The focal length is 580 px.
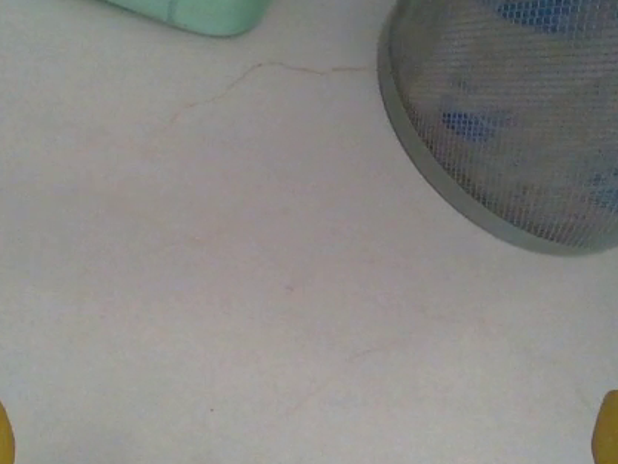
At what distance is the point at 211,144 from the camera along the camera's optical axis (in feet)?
0.970

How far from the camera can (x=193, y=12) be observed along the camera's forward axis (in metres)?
0.298

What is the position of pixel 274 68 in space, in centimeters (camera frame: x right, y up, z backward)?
(-1.9, 9.2, -32.6)

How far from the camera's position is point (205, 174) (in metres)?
0.288

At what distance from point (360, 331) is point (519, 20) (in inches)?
6.14

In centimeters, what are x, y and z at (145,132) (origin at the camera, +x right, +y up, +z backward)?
(-8.1, 4.9, -28.6)

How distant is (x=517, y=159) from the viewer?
28.1 cm

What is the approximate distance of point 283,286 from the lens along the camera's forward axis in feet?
0.922

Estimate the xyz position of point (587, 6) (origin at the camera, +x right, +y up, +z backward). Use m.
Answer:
(0.103, 0.083, -0.213)

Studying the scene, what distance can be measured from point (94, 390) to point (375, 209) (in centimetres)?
16.4

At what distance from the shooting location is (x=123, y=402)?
0.788 feet

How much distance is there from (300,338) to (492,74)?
0.148m

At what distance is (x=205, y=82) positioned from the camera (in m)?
0.307

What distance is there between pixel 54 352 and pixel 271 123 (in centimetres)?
15.6

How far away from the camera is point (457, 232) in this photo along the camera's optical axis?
326 mm

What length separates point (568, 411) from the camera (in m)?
0.308

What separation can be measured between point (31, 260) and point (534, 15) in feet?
0.761

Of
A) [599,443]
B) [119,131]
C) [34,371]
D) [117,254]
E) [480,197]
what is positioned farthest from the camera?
[480,197]

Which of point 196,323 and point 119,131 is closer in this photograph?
point 196,323

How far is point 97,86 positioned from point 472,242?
216 millimetres

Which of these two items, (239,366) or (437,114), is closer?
(239,366)

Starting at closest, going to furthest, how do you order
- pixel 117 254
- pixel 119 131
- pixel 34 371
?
pixel 34 371, pixel 117 254, pixel 119 131

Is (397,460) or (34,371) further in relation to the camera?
(397,460)
